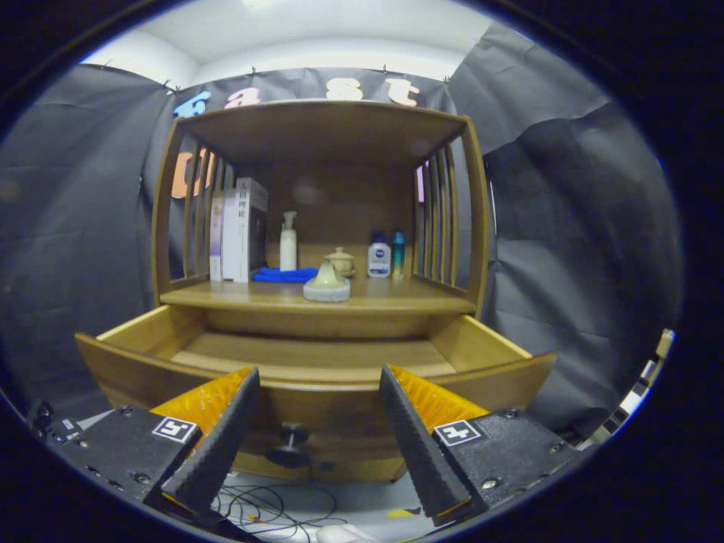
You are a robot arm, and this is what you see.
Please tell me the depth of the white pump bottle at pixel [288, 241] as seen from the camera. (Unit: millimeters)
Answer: around 627 millimeters
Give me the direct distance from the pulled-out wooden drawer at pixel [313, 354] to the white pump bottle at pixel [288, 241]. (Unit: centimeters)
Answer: around 36 centimeters
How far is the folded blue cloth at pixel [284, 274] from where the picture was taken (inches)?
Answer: around 21 inches
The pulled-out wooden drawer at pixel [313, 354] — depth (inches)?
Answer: around 16 inches
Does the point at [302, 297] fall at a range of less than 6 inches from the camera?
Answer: no
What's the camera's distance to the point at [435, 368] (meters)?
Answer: around 0.37 meters
